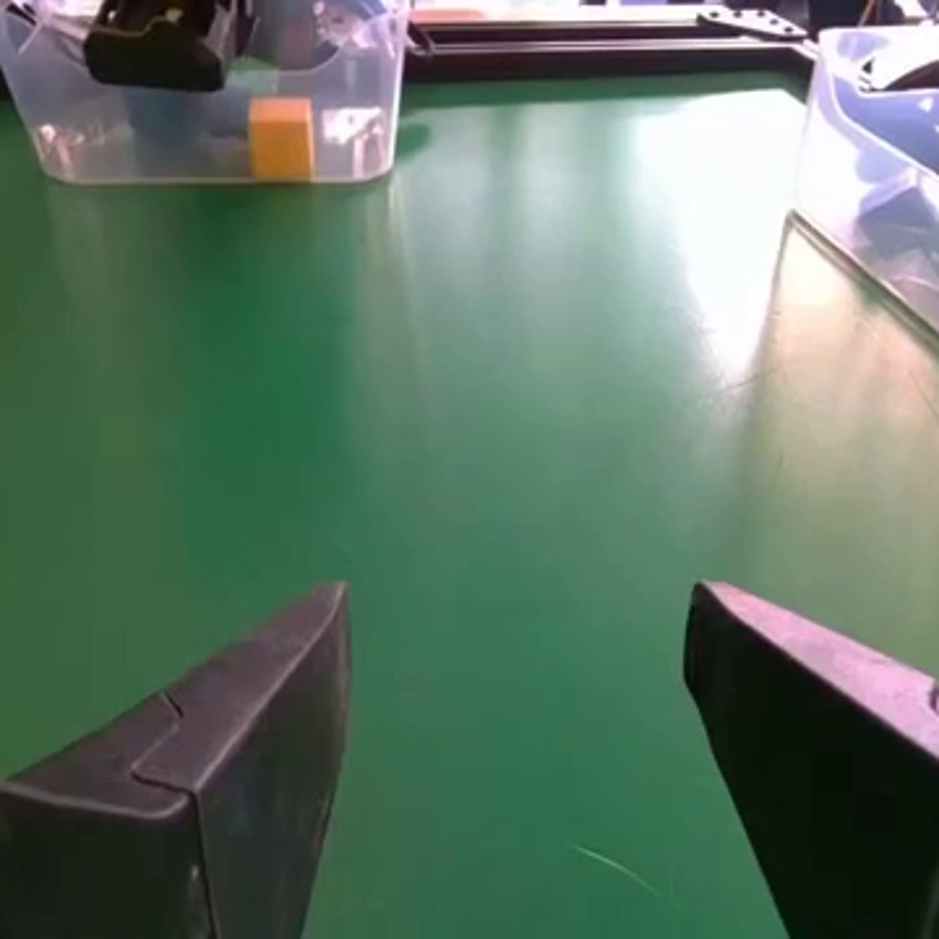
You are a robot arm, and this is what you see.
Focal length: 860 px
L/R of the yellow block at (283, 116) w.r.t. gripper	left
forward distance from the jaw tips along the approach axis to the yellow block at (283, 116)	367 mm
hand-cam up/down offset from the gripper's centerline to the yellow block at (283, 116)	74 mm up
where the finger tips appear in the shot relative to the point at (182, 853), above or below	above
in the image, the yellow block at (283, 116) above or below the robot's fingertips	above
